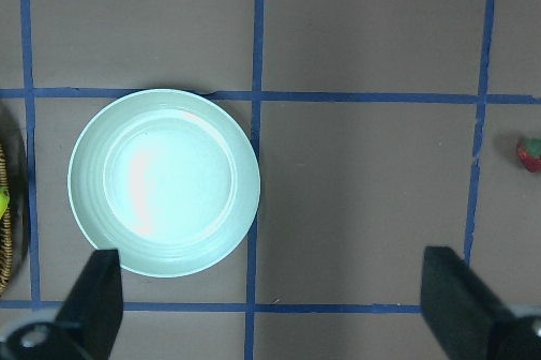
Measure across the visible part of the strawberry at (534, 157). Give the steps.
True size ≈ 3.4 cm
Edges: (534, 138), (534, 171)
Size in the image = 171 − 138 = 33 px
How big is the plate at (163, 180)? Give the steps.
True size ≈ 19.6 cm
Edges: (68, 183), (259, 183)
Size in the image = 259 − 68 = 191 px
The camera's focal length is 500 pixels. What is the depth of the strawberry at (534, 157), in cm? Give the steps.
Distance = focal length × true size ÷ size in the image = 500 × 3.4 ÷ 33 = 51.5 cm
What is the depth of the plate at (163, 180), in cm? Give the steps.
Distance = focal length × true size ÷ size in the image = 500 × 19.6 ÷ 191 = 51.3 cm
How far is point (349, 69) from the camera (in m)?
0.523
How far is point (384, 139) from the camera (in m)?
0.533
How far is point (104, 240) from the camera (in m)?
0.525
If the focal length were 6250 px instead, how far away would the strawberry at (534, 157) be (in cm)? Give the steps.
Distance = focal length × true size ÷ size in the image = 6250 × 3.4 ÷ 33 = 643.9 cm
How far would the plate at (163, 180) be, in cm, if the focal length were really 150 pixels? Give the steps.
Distance = focal length × true size ÷ size in the image = 150 × 19.6 ÷ 191 = 15.4 cm
